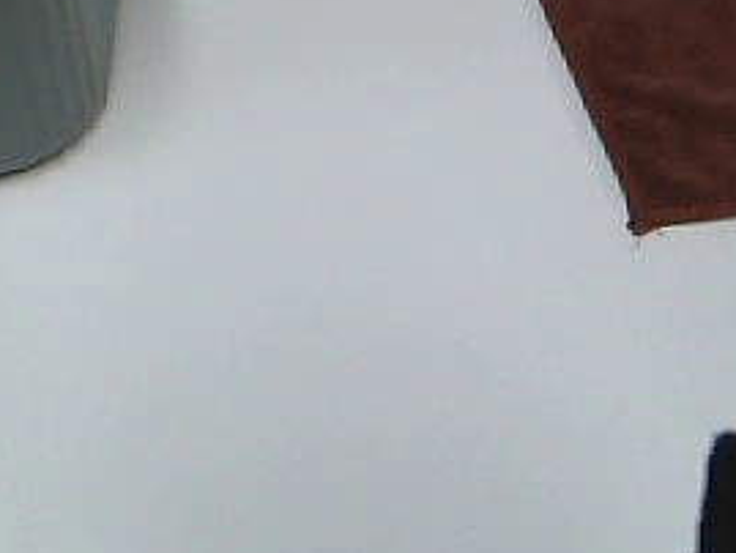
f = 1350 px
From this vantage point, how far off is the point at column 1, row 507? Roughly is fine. approximately 0.39 m
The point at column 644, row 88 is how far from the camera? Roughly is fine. approximately 0.49 m
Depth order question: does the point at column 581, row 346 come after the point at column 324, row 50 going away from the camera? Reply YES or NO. NO
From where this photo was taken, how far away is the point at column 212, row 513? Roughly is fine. approximately 0.39 m
